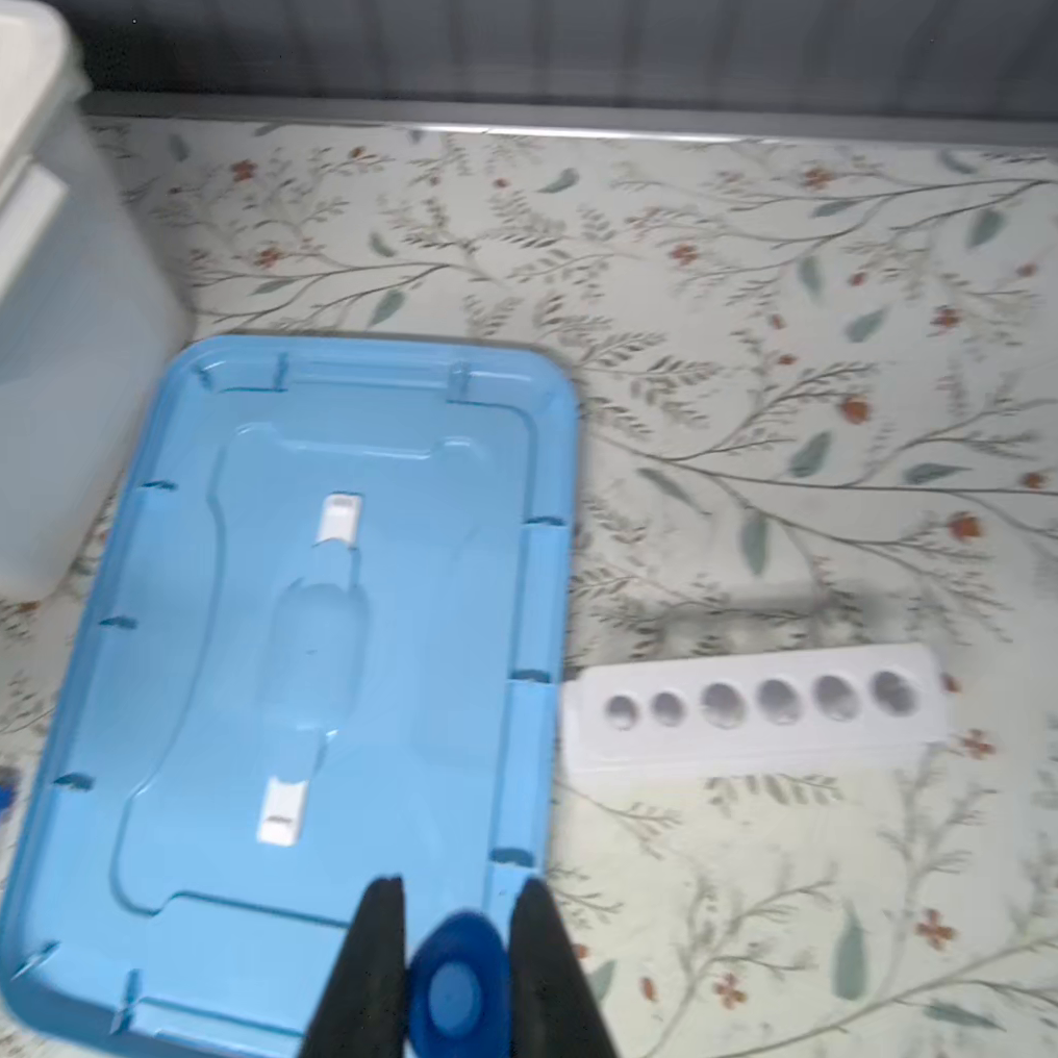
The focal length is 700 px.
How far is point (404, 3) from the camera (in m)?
0.451
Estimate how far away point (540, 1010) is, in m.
0.066
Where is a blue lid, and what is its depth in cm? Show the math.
Position in the image: (312, 676)
Edges: (79, 636), (551, 765)
Apparent size = sqrt((551 - 79)^2 + (765 - 636)^2) = 489 px
Physical size: about 25.1 cm
Distance = focal length * physical size / apparent size = 700 * 25.1 / 489 = 35.9 cm
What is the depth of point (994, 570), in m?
0.332
